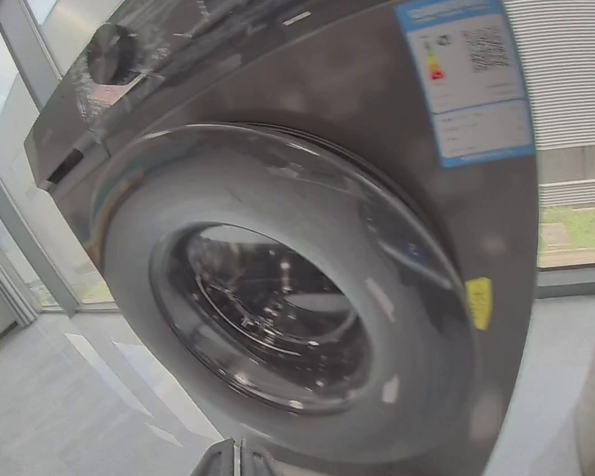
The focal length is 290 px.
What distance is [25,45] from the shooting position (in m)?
0.84

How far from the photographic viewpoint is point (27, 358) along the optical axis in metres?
1.57

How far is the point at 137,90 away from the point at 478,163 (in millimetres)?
279

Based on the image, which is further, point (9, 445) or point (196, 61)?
point (9, 445)

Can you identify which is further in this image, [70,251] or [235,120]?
[70,251]

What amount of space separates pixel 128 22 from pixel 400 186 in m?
0.27

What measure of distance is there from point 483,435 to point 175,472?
738 mm

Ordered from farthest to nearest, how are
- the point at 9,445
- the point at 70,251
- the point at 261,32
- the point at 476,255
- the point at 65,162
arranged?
the point at 70,251 → the point at 9,445 → the point at 65,162 → the point at 476,255 → the point at 261,32

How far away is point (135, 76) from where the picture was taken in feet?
0.73

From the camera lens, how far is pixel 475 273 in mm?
229

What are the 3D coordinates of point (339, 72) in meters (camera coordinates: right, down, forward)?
(0.032, -0.112, 0.193)

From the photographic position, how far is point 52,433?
0.78 meters

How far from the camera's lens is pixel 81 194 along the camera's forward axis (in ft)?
1.12

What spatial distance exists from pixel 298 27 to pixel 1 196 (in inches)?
104.29

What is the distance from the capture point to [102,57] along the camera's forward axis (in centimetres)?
22.4

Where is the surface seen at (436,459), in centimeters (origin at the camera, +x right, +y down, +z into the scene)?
(23.2, 32.1, 36.2)

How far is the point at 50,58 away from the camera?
0.95 metres

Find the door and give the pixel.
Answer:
(273, 329)
